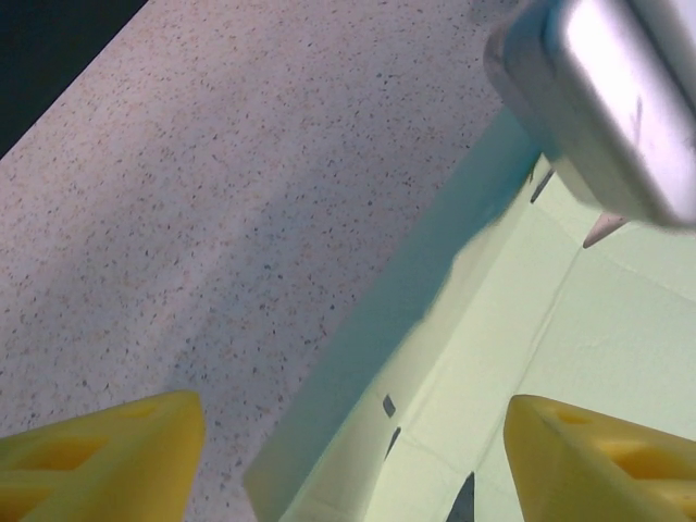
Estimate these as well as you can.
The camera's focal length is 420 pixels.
<question>what depth is the surface at (649, 476) at
(in inches) Round it. Write numbers in words.</question>
<answer>Three inches</answer>
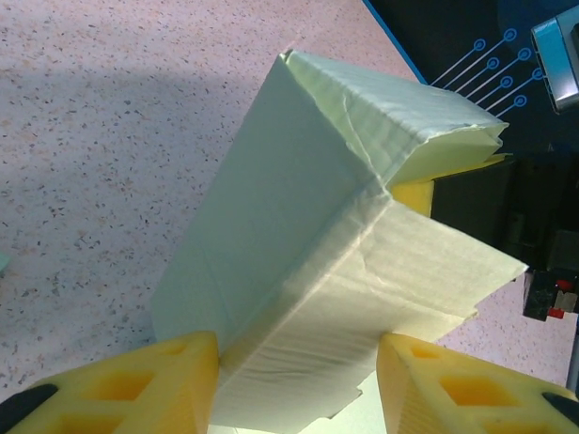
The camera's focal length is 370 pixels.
<question>what depth is the surface at (51, 361) at
(in inches) Round it. Write numbers in words.</question>
<answer>Seven inches</answer>
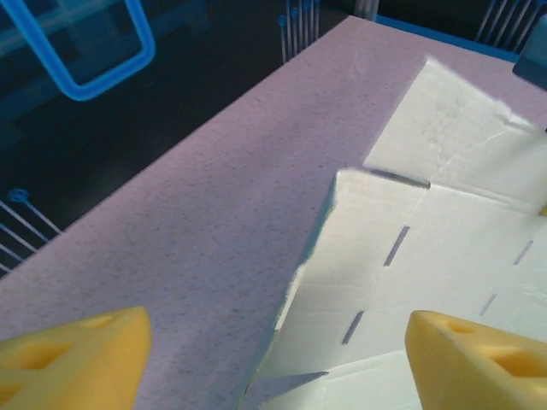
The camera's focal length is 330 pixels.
<question>what depth is the surface at (318, 26) at
(in inches) Round it. Write numbers in words.</question>
<answer>Twenty-seven inches</answer>
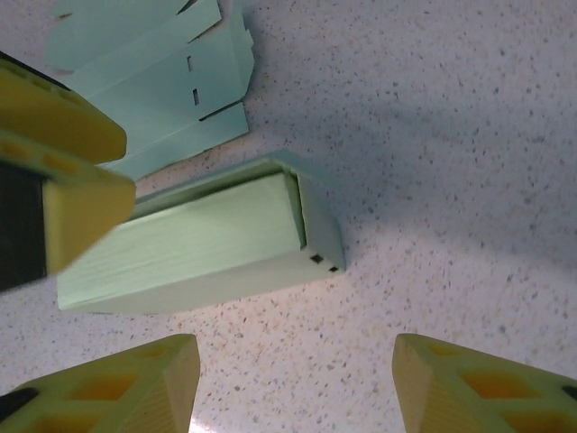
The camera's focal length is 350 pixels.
<question>what depth is the surface at (541, 159) at
(in inches) Round it. Write numbers in words.</question>
<answer>Nine inches</answer>
